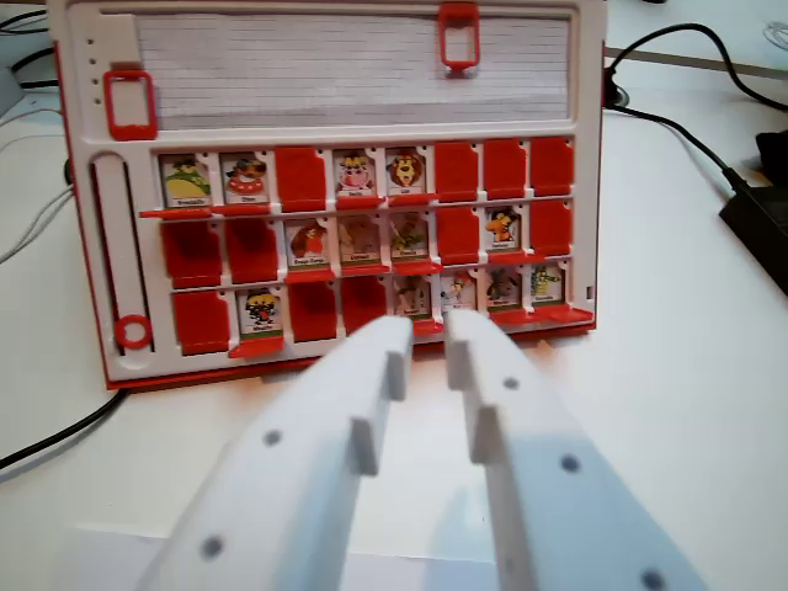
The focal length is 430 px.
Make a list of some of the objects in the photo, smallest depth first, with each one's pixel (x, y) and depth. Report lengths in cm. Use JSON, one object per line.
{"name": "white paper sheet", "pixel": [208, 70], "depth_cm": 23.1}
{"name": "black cable", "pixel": [121, 395], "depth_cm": 24.8}
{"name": "black power adapter", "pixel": [757, 216], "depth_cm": 34.6}

